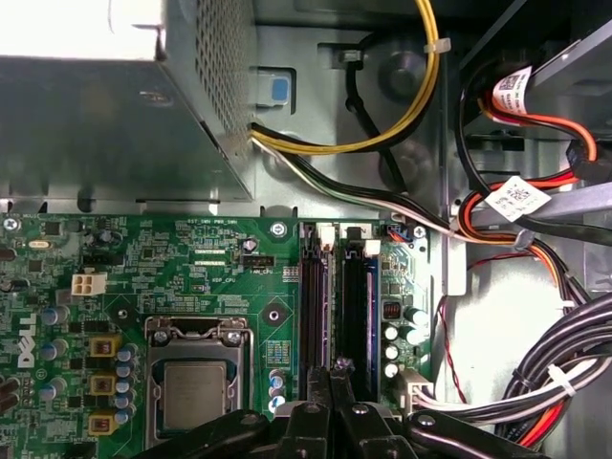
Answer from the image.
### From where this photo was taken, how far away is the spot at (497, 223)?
Approximately 170mm

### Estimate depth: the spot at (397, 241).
Approximately 194mm

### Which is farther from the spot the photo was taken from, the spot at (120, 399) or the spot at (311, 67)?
The spot at (311, 67)

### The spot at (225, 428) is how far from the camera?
Approximately 88mm

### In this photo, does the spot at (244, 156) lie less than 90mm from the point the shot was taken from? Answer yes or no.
No

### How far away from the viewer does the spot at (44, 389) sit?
Approximately 181mm

